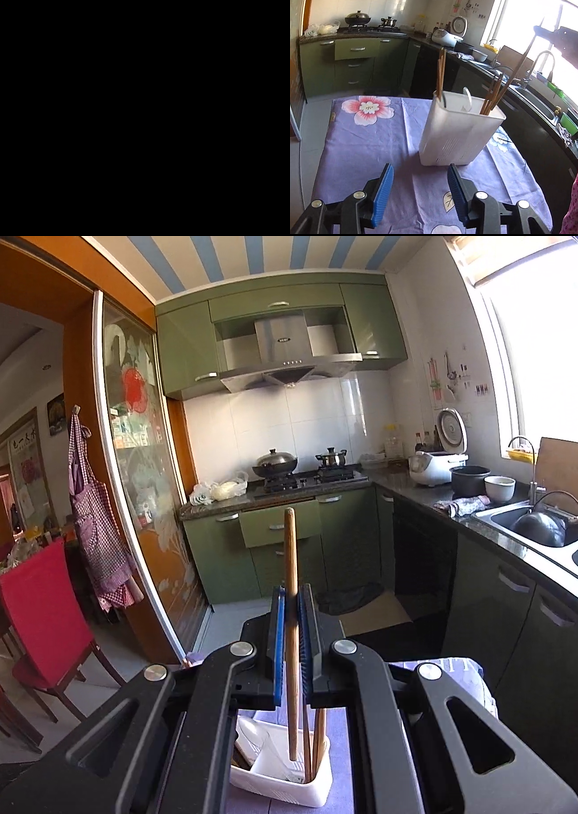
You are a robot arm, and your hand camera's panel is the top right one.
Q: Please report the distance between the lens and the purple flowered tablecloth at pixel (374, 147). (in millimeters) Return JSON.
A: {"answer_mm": 311}
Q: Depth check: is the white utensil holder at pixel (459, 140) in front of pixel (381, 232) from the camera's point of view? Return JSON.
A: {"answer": false}
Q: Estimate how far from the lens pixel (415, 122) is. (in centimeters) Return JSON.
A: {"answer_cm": 42.8}
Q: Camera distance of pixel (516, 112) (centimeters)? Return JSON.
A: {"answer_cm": 78.5}
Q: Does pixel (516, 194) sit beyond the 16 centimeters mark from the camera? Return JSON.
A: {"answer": true}
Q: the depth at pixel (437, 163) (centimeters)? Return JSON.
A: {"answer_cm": 31.6}
